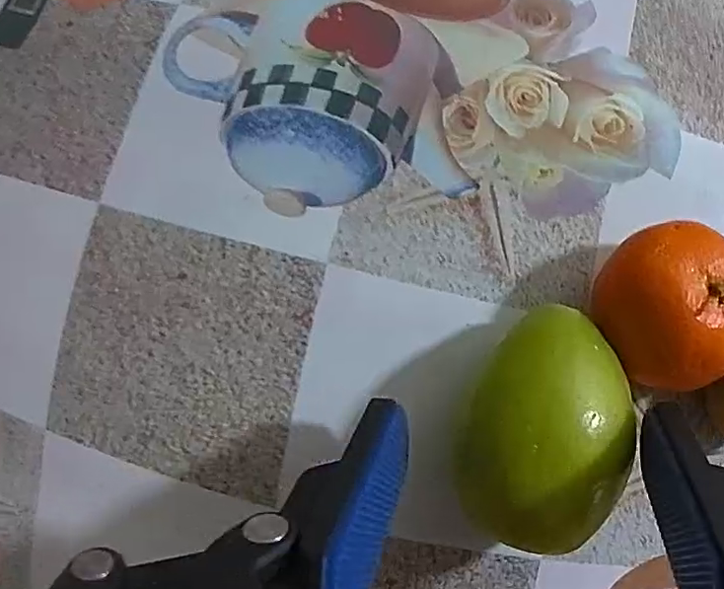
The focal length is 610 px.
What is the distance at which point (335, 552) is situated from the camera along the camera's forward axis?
7.6cm

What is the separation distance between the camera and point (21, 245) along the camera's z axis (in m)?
0.154

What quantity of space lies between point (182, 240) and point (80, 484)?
0.071 meters

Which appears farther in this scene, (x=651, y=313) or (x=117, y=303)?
(x=117, y=303)

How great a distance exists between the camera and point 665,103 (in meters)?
0.153

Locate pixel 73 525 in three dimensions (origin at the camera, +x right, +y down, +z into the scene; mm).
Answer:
(-82, 61, 144)

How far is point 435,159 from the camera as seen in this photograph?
0.503ft

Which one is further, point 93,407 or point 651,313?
point 93,407

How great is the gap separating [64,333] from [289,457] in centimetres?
6.9

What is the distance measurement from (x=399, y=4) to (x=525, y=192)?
0.216ft

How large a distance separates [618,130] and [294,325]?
0.332ft

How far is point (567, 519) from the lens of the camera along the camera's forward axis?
0.355 feet

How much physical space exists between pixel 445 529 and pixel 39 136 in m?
0.155

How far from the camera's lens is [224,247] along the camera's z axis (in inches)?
6.00

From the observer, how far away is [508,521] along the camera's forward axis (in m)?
0.111

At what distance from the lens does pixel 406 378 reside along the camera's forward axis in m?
0.147

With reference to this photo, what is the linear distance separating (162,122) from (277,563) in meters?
0.124

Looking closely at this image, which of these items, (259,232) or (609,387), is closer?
(609,387)

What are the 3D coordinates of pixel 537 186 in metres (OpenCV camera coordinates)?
(0.045, -0.028, 0.152)

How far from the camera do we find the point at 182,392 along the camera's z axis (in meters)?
0.148

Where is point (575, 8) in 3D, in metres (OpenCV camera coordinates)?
(0.060, -0.085, 0.157)
